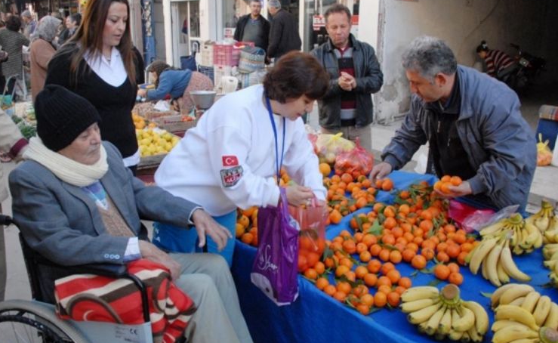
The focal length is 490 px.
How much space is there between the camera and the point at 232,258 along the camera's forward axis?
2600mm

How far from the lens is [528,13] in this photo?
35.8 ft

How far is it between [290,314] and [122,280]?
0.78m

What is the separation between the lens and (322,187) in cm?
252

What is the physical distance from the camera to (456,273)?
2.05m

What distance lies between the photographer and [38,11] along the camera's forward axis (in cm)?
2384

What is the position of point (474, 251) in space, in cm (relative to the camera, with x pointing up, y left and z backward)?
(-35, -85, -214)

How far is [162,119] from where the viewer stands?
5566mm

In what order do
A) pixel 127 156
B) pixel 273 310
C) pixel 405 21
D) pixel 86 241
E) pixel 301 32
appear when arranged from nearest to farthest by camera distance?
pixel 86 241 < pixel 273 310 < pixel 127 156 < pixel 405 21 < pixel 301 32

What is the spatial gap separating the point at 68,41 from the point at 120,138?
655 millimetres

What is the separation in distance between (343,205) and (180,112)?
12.6 feet

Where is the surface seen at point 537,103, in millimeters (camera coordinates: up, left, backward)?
(1341, -5139, -9802)

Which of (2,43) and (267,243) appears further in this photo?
(2,43)

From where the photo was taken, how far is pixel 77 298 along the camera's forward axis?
1.77 meters

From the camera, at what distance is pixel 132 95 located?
3.10m

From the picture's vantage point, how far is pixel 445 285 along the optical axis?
1.97 m

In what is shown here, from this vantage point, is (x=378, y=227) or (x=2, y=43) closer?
(x=378, y=227)

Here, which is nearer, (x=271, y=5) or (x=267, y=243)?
(x=267, y=243)

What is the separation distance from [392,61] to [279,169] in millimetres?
5673

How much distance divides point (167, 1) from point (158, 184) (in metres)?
11.6

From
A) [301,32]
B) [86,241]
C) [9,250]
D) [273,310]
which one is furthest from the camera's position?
[301,32]

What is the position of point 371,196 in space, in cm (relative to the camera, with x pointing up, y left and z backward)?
(-15, -53, -286)

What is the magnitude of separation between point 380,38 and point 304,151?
5.33 metres
